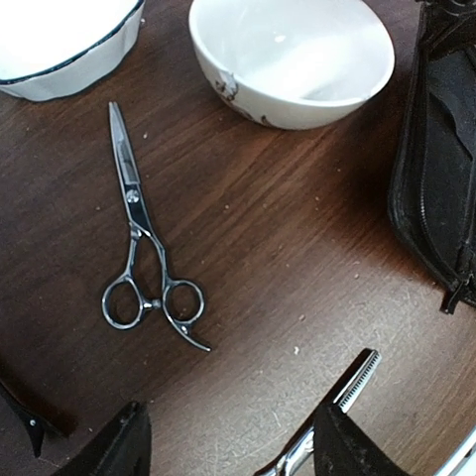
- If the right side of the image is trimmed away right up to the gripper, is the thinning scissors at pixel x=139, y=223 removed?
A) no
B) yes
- A
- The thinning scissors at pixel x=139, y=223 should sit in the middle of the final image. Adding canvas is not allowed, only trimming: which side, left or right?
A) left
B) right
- B
